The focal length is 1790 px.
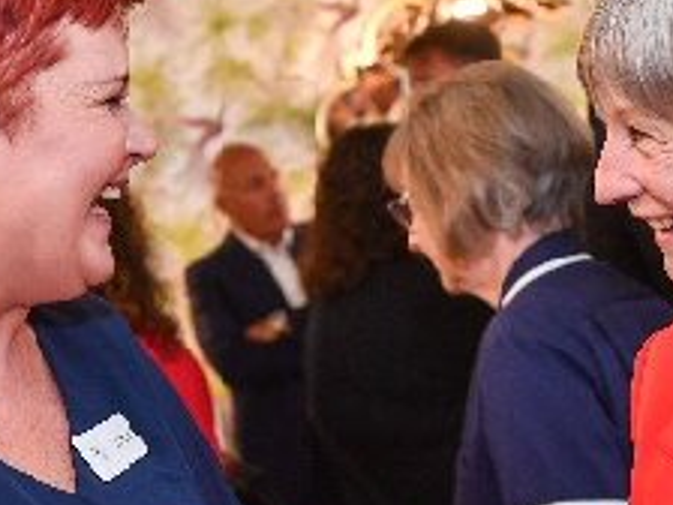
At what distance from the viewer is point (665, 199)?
152 centimetres

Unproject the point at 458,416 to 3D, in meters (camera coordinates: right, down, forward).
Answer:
(0.24, 0.32, 3.46)

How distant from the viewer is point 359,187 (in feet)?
11.5

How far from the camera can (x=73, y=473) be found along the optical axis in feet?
5.04

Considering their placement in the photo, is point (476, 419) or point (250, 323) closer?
point (476, 419)

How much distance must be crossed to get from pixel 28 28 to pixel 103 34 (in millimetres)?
73

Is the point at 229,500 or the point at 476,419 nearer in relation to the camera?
the point at 229,500

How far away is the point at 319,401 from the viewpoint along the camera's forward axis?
3.57 metres

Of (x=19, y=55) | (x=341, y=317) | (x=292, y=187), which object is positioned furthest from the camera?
(x=292, y=187)

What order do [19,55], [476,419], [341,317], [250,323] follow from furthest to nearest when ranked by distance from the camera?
[250,323] > [341,317] > [476,419] > [19,55]

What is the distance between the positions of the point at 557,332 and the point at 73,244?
0.95m

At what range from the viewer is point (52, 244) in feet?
4.81

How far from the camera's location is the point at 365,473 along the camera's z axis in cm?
364

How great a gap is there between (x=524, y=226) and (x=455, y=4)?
397cm

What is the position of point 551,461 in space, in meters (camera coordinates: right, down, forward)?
(0.27, 0.26, 2.23)

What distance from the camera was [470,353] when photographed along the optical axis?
11.5ft

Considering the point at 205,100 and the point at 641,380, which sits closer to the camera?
the point at 641,380

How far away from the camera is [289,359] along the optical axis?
5.80 m

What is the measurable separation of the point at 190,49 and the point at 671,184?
22.4ft

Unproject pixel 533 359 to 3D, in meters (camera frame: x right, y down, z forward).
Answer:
(0.25, 0.14, 2.28)

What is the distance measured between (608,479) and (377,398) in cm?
131

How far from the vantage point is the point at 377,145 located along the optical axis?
3.64 meters

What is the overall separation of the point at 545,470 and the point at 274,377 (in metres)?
3.59
